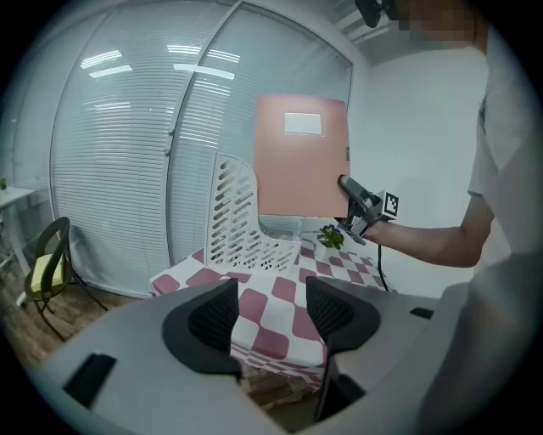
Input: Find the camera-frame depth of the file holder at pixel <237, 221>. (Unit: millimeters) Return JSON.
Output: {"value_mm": 293}
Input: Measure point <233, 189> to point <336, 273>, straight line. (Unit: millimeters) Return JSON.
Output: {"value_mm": 471}
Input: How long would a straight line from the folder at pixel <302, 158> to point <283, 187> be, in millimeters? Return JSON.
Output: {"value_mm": 80}
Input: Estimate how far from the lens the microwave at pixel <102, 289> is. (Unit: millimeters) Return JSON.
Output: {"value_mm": null}
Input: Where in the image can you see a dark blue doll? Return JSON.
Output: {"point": null}
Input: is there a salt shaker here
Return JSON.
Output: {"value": false}
